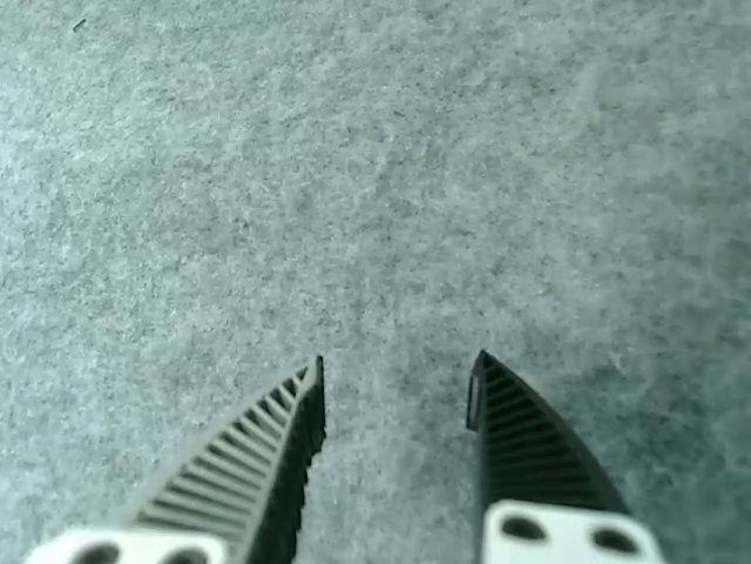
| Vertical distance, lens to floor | 0.157 metres |
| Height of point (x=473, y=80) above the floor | 0.000 metres |
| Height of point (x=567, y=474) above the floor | 0.058 metres |
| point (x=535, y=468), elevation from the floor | 0.058 metres |
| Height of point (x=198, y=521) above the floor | 0.083 metres |
